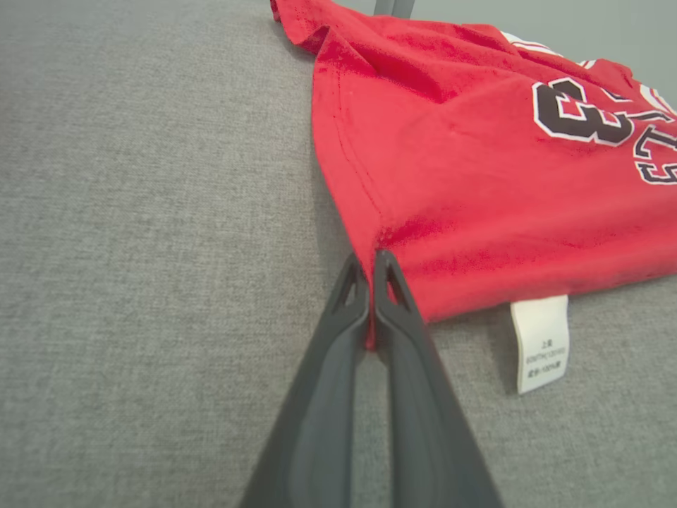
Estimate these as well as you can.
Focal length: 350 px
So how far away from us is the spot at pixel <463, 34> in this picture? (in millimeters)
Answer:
281mm
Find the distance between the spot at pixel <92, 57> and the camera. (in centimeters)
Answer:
19.0cm
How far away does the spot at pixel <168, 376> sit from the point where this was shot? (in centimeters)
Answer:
10.6cm
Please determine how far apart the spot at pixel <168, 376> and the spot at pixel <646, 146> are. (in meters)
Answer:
0.329m
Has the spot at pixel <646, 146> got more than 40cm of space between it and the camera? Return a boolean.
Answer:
false
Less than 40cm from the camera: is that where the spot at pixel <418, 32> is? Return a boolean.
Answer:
true
